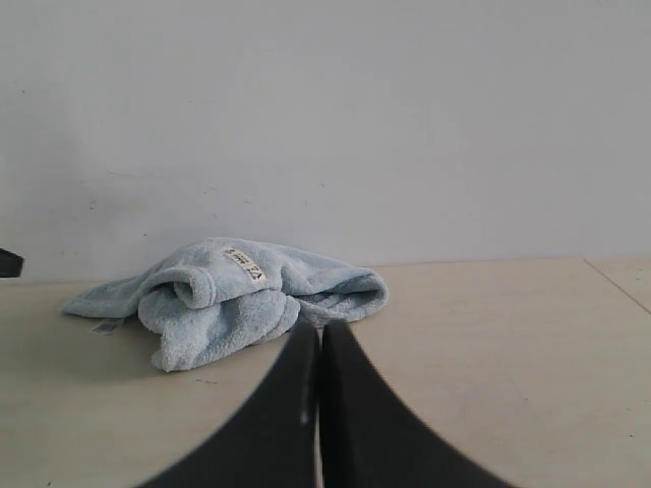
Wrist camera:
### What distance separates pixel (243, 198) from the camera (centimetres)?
It's 66.2 cm away.

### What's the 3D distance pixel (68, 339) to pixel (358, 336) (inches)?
Somewhere around 12.7 in.

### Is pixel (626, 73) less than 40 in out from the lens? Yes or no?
yes

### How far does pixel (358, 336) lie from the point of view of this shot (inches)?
That's 21.3 in.

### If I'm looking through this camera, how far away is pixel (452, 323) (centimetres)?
It's roughly 55.6 cm from the lens.

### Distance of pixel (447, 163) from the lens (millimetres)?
Roughly 649 mm from the viewpoint.

